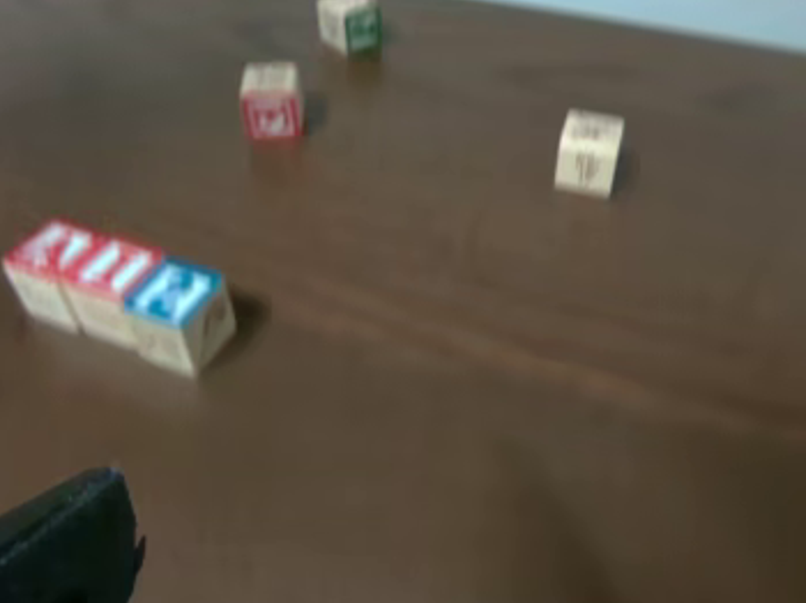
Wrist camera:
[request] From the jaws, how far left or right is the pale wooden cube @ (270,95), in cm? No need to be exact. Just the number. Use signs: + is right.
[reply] -12
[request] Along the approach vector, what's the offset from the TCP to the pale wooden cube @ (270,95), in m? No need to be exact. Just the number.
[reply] 0.34
